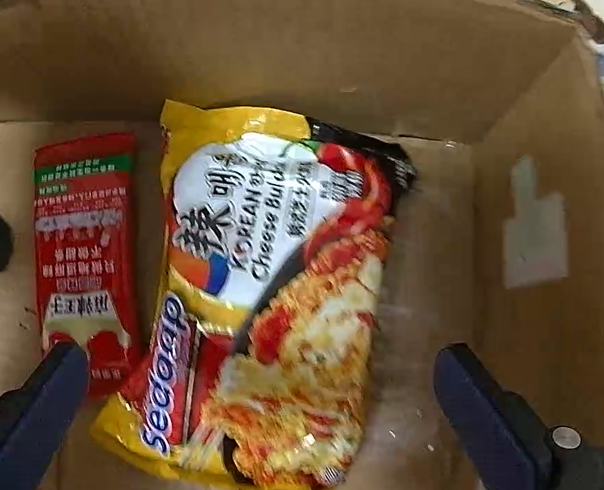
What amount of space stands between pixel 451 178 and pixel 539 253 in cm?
7.0

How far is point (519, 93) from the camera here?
149 mm

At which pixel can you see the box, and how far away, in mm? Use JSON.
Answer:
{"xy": [539, 143], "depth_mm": 141}

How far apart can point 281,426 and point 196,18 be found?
152 millimetres

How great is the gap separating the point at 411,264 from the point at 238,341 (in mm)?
88

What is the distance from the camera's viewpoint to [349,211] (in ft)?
0.55

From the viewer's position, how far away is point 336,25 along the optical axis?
0.13 m

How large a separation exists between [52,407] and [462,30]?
6.34 inches

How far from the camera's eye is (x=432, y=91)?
160 millimetres

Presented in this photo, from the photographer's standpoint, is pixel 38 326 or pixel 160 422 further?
pixel 38 326

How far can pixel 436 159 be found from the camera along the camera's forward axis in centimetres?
20.0

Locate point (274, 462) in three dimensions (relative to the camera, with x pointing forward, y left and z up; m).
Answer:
(0.153, 0.009, -0.085)

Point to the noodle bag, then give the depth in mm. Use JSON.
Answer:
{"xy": [270, 302], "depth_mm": 156}

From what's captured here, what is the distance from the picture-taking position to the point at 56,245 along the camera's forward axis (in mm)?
188

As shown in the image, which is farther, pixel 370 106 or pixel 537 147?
pixel 370 106

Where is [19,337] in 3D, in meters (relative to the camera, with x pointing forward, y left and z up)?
(0.185, 0.146, -0.051)

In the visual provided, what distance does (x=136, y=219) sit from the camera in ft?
0.65

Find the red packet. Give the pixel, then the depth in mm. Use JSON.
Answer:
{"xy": [84, 253], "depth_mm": 188}

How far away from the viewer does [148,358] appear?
15.8cm
